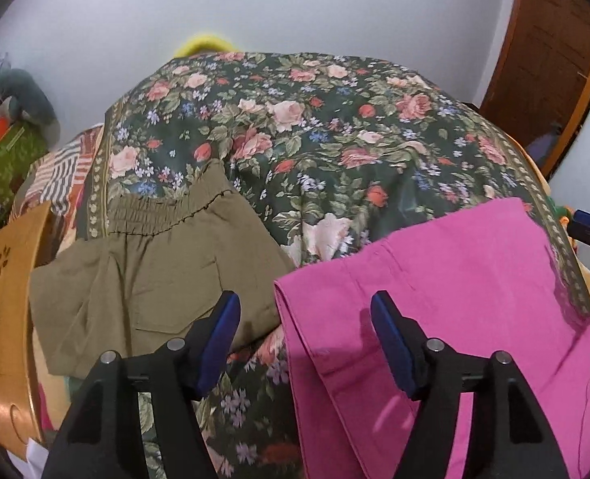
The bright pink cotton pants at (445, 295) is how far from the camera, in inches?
Around 5.7 inches.
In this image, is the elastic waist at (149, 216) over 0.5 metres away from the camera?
No.
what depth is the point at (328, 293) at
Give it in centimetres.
Around 14.0 centimetres.
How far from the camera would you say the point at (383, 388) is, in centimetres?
Around 11.3 centimetres.
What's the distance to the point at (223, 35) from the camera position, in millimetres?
Around 820 millimetres.
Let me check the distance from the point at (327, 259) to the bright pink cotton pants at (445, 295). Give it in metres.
Around 0.087 metres.
